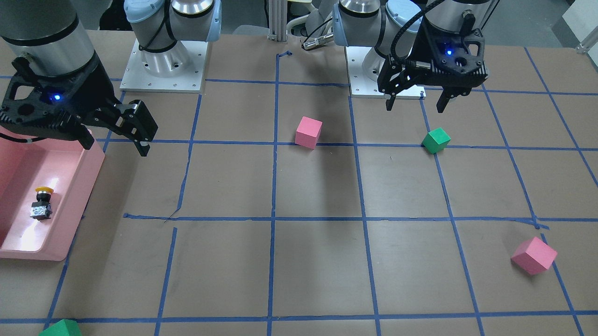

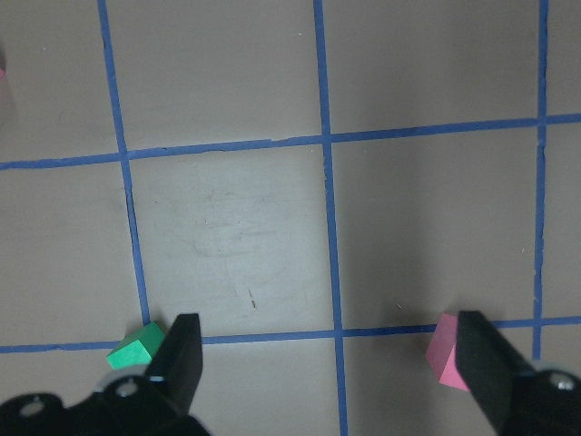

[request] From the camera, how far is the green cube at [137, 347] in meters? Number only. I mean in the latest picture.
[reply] 0.501
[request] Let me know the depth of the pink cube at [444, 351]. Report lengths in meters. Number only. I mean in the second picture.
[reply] 0.483
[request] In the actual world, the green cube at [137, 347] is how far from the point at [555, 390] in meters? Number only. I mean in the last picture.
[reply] 0.490
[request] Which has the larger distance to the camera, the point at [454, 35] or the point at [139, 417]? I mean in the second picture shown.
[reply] point at [454, 35]
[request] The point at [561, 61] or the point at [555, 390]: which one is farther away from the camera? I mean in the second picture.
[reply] point at [561, 61]
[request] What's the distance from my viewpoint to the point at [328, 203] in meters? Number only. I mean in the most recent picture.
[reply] 0.501
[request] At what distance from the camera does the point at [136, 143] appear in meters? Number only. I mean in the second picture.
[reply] 0.499
